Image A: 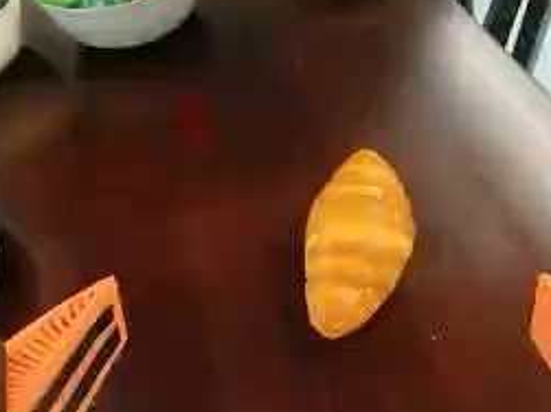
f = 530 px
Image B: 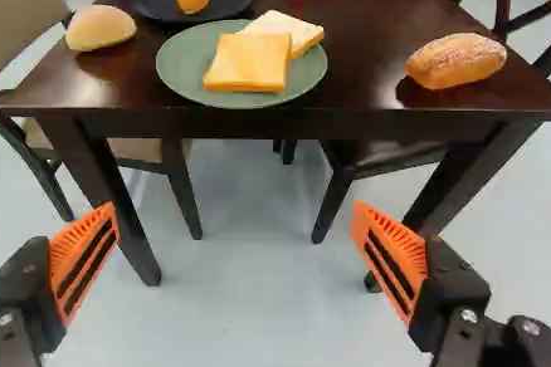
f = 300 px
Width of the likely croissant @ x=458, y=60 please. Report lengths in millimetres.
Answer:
around 71 mm
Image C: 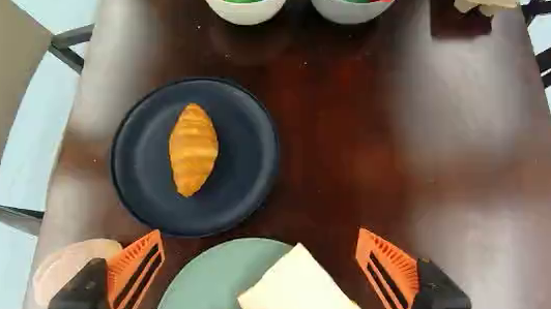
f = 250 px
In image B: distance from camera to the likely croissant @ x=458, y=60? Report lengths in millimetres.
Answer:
around 392 mm
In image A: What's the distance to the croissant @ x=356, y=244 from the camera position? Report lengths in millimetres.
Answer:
around 311 mm
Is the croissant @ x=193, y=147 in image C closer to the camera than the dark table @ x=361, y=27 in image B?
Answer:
yep
